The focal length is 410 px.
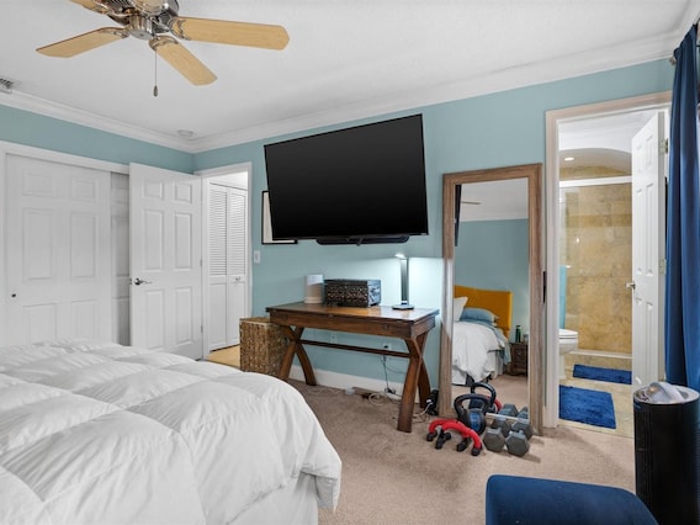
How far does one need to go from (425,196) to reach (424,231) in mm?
238

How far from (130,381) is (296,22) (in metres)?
1.96

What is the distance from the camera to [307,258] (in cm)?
378

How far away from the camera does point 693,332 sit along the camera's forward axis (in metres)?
1.81

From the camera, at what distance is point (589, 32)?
2272 mm

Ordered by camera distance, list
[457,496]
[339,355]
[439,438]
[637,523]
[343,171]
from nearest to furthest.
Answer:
[637,523] < [457,496] < [439,438] < [343,171] < [339,355]

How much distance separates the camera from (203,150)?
453 cm

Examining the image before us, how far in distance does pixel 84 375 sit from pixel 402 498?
1440mm

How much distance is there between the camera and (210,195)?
4.90 metres

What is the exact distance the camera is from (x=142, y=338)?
154 inches

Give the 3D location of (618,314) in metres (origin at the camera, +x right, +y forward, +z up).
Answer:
(3.06, 4.52, -0.60)

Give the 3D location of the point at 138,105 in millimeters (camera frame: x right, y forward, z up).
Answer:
(-1763, 3488, 1316)

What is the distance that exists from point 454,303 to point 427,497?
137 cm

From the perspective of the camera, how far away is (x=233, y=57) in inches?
104

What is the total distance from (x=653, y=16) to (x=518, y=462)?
2520mm

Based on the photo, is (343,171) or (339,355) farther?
(339,355)

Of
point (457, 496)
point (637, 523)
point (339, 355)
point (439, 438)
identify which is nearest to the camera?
point (637, 523)

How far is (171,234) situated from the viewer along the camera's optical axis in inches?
167

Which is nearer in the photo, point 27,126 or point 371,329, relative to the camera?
point 371,329

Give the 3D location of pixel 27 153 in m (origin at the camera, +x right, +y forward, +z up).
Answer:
(-2.55, 3.34, 0.87)

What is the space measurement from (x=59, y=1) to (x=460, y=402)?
10.3ft

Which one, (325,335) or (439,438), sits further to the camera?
(325,335)

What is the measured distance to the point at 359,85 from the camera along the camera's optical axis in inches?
119
